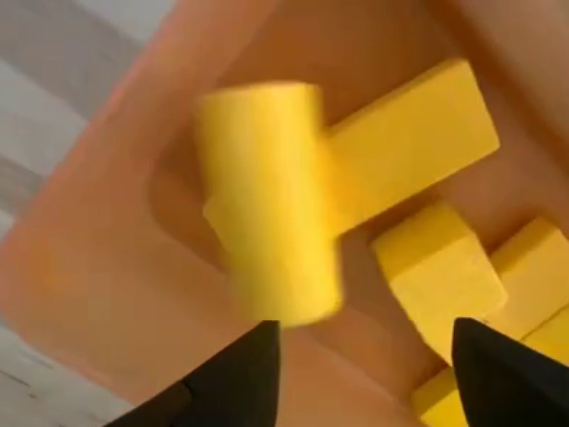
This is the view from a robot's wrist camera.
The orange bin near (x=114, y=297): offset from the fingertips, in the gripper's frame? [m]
Go 0.091 m to the left, 0.021 m down and 0.064 m forward.
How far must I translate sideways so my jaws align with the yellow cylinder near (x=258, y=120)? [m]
Approximately 0.028 m to the left.
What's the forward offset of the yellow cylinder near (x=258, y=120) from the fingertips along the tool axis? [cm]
Close to 2.7 cm.
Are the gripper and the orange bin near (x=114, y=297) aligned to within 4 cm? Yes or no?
No
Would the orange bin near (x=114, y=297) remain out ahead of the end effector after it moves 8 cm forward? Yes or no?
No
